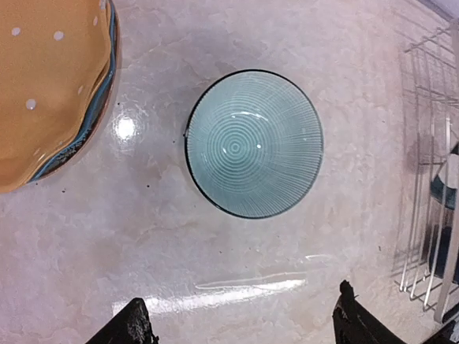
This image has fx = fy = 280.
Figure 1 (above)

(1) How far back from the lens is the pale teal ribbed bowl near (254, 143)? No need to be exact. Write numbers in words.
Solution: twenty-six centimetres
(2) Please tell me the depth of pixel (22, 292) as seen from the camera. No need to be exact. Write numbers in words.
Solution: twenty centimetres
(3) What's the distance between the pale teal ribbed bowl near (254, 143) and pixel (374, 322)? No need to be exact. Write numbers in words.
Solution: twenty-one centimetres
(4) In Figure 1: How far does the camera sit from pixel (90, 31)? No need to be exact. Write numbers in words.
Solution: sixteen centimetres
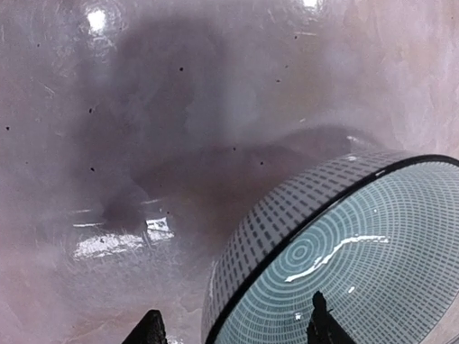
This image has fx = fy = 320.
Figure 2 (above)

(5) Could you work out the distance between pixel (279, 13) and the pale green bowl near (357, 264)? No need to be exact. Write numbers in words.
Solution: eleven centimetres
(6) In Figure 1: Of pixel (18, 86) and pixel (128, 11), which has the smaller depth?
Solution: pixel (18, 86)
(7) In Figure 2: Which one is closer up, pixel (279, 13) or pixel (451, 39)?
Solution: pixel (279, 13)
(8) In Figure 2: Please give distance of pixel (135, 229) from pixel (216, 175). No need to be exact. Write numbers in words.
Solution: four centimetres
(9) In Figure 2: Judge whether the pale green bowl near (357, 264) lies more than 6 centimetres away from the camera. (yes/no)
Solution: yes
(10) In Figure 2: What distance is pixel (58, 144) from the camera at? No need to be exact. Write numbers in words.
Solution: ten centimetres
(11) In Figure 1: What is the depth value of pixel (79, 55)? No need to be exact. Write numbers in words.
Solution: fifteen centimetres
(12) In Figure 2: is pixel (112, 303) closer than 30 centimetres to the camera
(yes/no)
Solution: yes
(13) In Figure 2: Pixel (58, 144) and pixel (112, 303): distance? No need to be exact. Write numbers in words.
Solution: seven centimetres
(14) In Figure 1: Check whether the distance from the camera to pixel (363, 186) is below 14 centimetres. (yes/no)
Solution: no
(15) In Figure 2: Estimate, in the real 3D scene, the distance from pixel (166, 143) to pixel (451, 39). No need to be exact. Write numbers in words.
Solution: fifteen centimetres
